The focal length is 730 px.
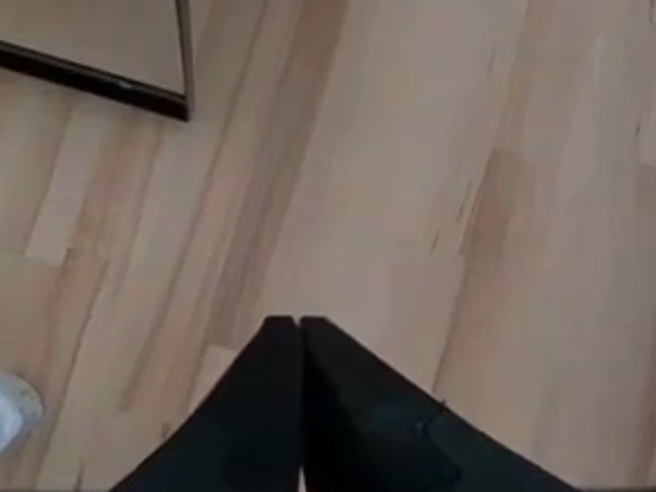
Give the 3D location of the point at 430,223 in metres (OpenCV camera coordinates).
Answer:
(0.060, -0.014, 0.454)

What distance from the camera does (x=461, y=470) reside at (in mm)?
65

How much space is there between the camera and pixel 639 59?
489 mm

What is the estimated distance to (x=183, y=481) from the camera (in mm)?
60

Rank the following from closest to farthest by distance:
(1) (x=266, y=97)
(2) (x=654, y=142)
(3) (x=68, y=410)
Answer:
(3) (x=68, y=410)
(1) (x=266, y=97)
(2) (x=654, y=142)

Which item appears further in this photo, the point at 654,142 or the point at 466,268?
the point at 654,142

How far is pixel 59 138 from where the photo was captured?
42.0 cm

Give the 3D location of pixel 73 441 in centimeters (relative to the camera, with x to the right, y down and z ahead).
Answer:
(-14.6, 11.2, 40.4)

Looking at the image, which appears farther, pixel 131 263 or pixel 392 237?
pixel 392 237

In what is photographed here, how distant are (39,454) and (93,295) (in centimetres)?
9.5

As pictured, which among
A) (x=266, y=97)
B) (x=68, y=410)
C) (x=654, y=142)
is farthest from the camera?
(x=654, y=142)

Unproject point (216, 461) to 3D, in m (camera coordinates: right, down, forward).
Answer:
(-0.010, 0.019, 0.064)

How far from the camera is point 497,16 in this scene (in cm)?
47.6

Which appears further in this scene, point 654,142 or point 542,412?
point 654,142

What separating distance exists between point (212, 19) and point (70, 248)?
0.166 meters

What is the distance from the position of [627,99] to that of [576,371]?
0.175 m

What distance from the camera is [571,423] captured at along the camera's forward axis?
45.6 centimetres

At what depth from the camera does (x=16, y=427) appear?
346 mm

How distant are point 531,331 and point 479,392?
0.160ft

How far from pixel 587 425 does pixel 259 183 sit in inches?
9.62

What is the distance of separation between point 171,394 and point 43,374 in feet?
0.246

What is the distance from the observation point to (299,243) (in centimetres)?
43.9

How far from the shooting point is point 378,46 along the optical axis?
46.0cm
